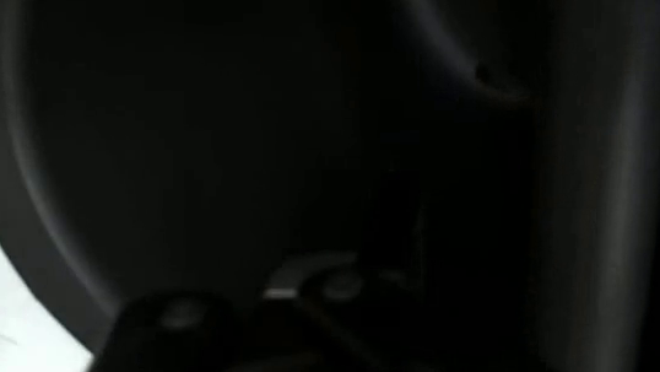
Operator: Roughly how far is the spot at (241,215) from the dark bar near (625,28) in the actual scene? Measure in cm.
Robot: Approximately 10.8 cm.
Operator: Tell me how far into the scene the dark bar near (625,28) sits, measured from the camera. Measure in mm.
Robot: Approximately 153 mm.
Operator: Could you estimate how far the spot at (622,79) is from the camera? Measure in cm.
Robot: Approximately 15.8 cm.
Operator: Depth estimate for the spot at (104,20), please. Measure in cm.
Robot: Approximately 18.8 cm.
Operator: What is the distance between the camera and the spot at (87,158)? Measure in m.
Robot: Approximately 0.189 m.
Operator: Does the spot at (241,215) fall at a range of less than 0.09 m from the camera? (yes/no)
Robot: No.
